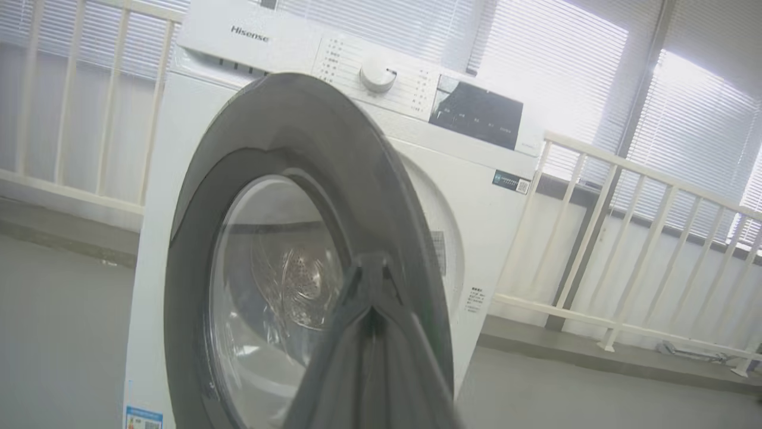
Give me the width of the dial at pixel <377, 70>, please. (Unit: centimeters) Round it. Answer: 6 centimeters
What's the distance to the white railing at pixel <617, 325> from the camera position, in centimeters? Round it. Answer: 163 centimeters
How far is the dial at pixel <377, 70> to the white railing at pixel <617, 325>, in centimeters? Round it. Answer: 196 centimeters
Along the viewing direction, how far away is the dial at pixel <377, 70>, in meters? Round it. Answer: 0.43 meters
